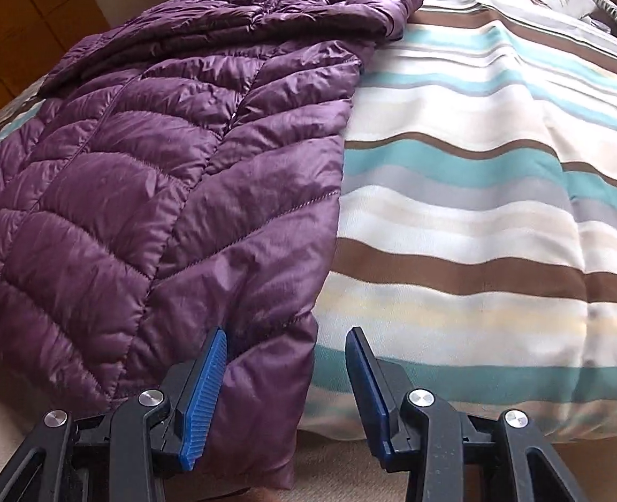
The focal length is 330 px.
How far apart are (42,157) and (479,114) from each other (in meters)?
0.361

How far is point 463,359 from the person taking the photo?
0.121m

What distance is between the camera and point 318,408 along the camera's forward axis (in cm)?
12.7

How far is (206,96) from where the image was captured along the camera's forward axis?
214 millimetres

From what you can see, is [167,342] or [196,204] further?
[196,204]

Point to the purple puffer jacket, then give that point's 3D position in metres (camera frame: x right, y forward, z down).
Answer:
(158, 196), at (-0.085, 0.173, -0.032)

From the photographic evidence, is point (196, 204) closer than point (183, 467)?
No

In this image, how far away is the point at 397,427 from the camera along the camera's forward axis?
0.229 feet

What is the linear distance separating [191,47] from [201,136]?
0.522 ft

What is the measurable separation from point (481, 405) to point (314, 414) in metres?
0.072

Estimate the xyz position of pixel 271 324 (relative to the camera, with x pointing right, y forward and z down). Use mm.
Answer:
(-14, 125, 28)

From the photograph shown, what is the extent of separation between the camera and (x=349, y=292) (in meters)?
0.145

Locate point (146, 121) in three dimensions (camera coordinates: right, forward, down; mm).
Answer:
(-116, 205, -95)

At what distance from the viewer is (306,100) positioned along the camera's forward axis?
197mm

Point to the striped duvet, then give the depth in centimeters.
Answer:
[526, 217], 14.0 centimeters

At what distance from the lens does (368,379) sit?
87 millimetres

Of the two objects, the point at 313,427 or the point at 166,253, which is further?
the point at 166,253

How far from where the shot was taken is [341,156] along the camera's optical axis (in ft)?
0.586

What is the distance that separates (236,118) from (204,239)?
96 millimetres
